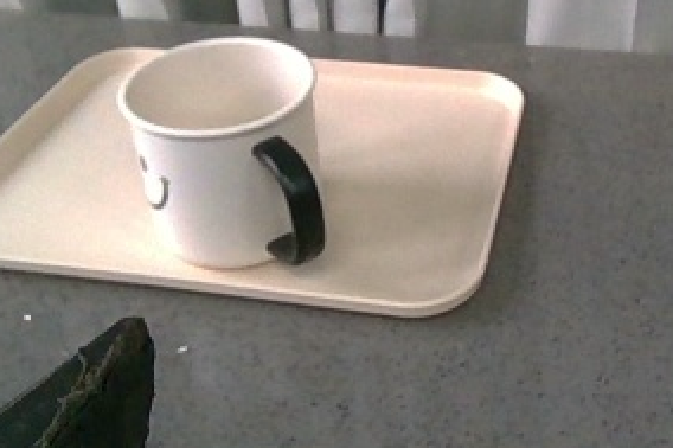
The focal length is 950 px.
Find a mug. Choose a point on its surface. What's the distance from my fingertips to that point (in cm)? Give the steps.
Where the fingertips would meet: at (541, 351), depth ≈ 10.0 cm
Mug: at (259, 186), depth ≈ 44.2 cm
Forward = object depth − fingertip depth = 44.2 − 10.0 = 34.2 cm
Right of the fingertips ≈ -10.5 cm
Down from the fingertips ≈ -0.1 cm
Distance = √(forward² + right² + down²) = √(34.2² + (-10.5)² + (-0.1)²) = 35.8 cm
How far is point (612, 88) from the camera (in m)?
0.632
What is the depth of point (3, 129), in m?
0.595
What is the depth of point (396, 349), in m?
0.426
